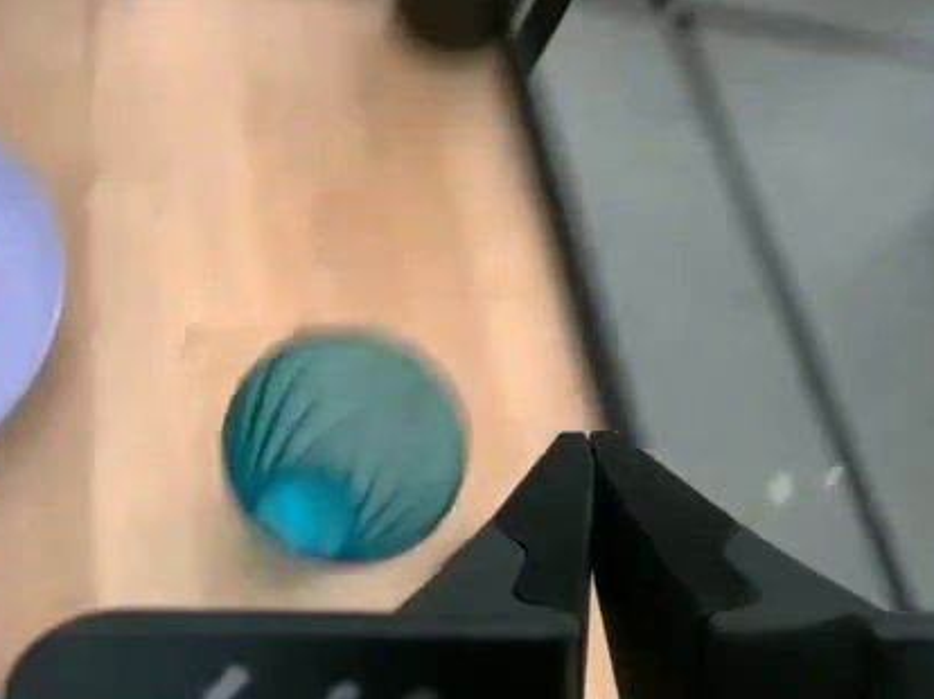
Measure the sideways offset of the teal cup located at <341, 436> from the jaws.

My estimate is 7.3 cm left.

Tell me the along-axis distance from the gripper's tips to the teal cup located at <341, 436>.

Around 13.8 cm forward.

